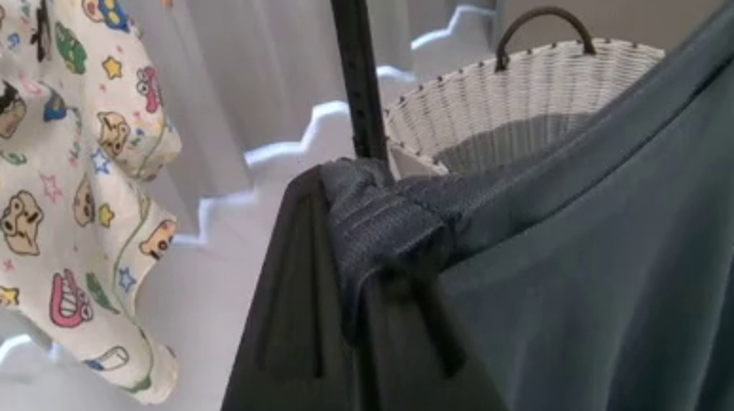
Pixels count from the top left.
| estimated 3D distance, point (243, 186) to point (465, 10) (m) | 0.89 |
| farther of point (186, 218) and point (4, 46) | point (186, 218) |
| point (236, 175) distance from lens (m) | 1.45 |
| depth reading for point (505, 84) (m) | 1.09 |
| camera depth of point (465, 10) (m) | 1.88 |
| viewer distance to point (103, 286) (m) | 0.54 |
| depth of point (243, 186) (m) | 1.47 |
